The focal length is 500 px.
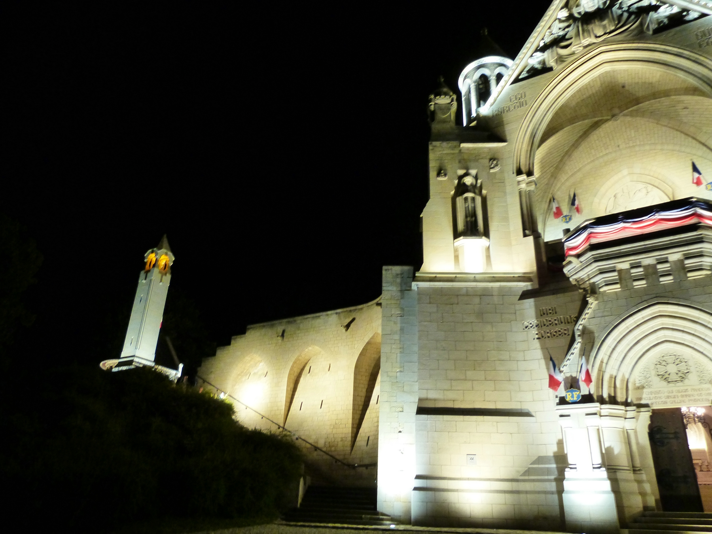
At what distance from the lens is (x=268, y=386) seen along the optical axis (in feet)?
78.3

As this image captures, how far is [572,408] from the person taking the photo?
35.5ft

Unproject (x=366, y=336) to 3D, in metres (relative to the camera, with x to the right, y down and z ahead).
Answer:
(0.44, 2.84, 20.42)

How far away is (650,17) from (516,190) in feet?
18.5

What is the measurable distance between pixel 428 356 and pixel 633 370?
457 centimetres

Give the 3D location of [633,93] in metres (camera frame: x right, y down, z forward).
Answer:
(8.15, -5.11, 14.70)

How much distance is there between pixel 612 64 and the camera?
13.9 meters

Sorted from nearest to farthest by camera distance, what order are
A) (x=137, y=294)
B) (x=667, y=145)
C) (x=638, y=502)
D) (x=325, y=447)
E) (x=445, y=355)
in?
(x=638, y=502), (x=445, y=355), (x=667, y=145), (x=325, y=447), (x=137, y=294)

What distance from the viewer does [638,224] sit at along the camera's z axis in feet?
35.2

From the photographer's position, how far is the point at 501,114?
604 inches

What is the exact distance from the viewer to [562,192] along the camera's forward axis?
54.6 feet

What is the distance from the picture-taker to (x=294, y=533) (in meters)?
9.22

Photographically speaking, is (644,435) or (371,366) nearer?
(644,435)

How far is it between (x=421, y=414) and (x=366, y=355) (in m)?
8.78

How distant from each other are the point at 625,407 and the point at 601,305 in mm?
2223

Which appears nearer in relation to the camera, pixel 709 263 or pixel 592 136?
pixel 709 263

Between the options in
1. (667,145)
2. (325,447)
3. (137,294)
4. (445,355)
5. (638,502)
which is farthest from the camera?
(137,294)

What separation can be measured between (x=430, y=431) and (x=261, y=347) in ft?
47.7

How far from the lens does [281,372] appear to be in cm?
2355

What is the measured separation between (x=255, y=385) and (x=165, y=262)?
335 inches

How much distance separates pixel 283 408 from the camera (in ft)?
74.4

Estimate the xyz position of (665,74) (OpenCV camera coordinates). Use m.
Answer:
(8.38, -5.21, 13.52)
